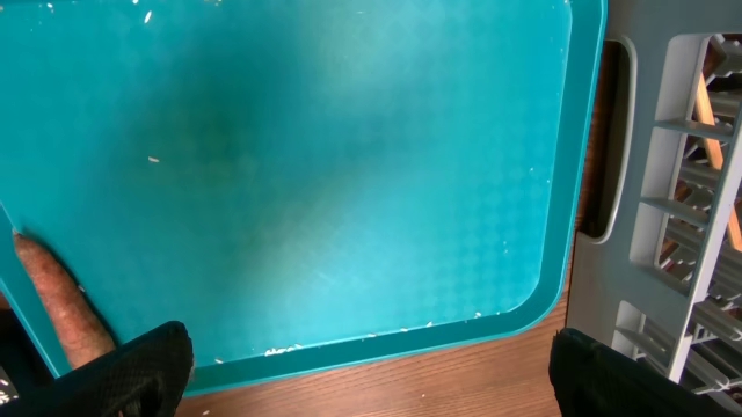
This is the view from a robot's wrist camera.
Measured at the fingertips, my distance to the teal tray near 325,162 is 7 inches.
